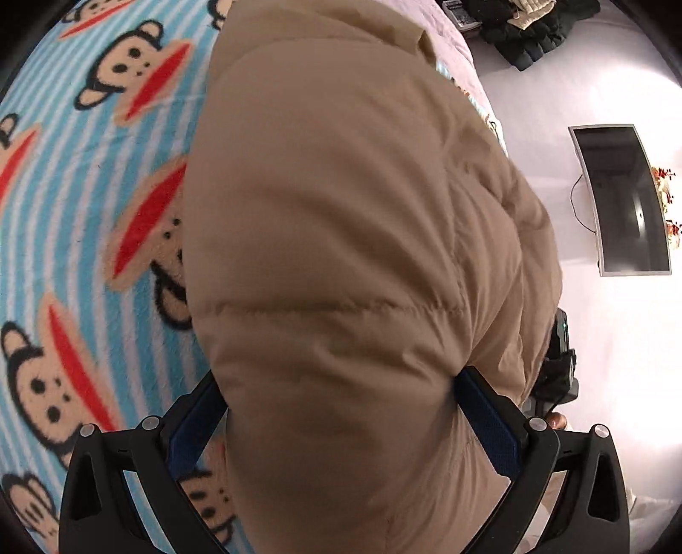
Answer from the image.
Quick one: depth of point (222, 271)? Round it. 3in
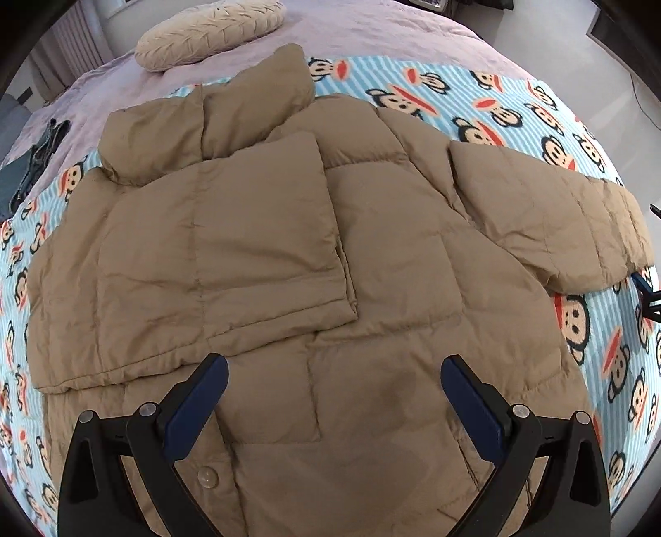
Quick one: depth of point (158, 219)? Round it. 5in
